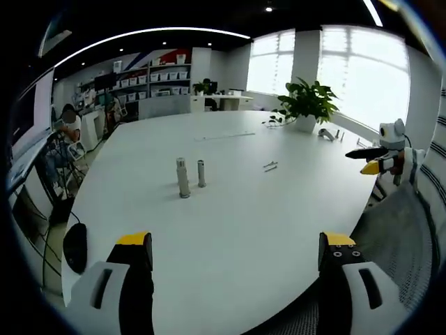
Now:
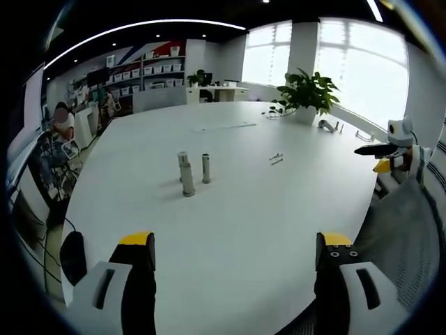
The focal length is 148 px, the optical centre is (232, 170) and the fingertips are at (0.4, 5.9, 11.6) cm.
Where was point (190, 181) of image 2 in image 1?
[186, 185]
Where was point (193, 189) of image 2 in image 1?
[188, 192]
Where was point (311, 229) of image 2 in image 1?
[307, 233]
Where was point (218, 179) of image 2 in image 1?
[213, 184]
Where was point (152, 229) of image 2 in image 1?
[149, 229]
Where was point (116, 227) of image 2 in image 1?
[117, 222]
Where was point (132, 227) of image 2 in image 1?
[133, 227]
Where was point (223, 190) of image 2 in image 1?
[220, 194]
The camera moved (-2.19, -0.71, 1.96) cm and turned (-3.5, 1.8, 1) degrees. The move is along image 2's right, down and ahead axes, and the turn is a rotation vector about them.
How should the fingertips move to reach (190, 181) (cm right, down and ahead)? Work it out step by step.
Match in image 1: (186, 185)
Lens distortion: small
With the camera's turn undone = (186, 185) rotated by (3.5, -1.8, -1) degrees = (181, 177)
Disparity in x = 181 − 190 = -9 px, too small to triangulate
Estimated depth ≈ 25.8 cm
Right of the camera ≈ -7.5 cm
Down from the camera ≈ 2.1 cm
From the fingertips = (right, down, depth) − fingertips = (-7.5, 2.1, 25.8) − (0.4, 5.9, 11.6) = (-7.9, -3.8, 14.2) cm
Between the fingers? no
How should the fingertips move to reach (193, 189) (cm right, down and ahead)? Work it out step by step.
Match in image 1: (188, 192)
Lens distortion: small
With the camera's turn undone = (188, 192) rotated by (3.5, -1.8, -1) degrees = (184, 184)
Disparity in x = 184 − 193 = -9 px, too small to triangulate
Estimated depth ≈ 27.3 cm
Right of the camera ≈ -7.4 cm
Down from the camera ≈ 3.6 cm
From the fingertips = (right, down, depth) − fingertips = (-7.4, 3.6, 27.3) − (0.4, 5.9, 11.6) = (-7.8, -2.3, 15.7) cm
Between the fingers? no
